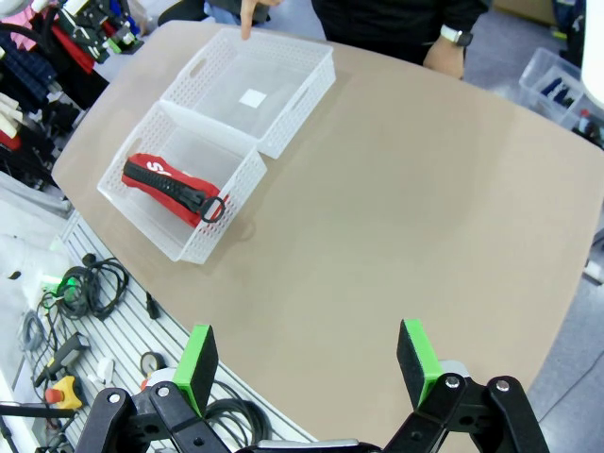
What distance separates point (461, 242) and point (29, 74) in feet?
6.744

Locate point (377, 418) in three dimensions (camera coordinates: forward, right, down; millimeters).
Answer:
(392, 97, 240)

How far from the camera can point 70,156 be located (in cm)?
80.1

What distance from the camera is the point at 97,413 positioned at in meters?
0.077

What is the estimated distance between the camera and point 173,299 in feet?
1.772

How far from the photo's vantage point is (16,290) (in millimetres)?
830

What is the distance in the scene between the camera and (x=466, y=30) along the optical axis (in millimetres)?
528

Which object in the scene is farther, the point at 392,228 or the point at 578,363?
the point at 578,363

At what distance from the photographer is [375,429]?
1.271ft

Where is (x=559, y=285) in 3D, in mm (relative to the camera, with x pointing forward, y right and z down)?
(368, 347, 71)

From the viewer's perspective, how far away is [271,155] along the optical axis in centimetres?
55.2

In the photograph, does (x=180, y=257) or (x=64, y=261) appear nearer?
(x=180, y=257)

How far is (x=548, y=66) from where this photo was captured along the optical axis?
1307 millimetres

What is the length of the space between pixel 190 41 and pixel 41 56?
1244 millimetres

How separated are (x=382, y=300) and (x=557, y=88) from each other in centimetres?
163.9

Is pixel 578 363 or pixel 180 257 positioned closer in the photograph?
pixel 180 257

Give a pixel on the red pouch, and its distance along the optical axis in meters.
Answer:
(160, 187), 0.489 meters

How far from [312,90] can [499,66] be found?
156.1 centimetres
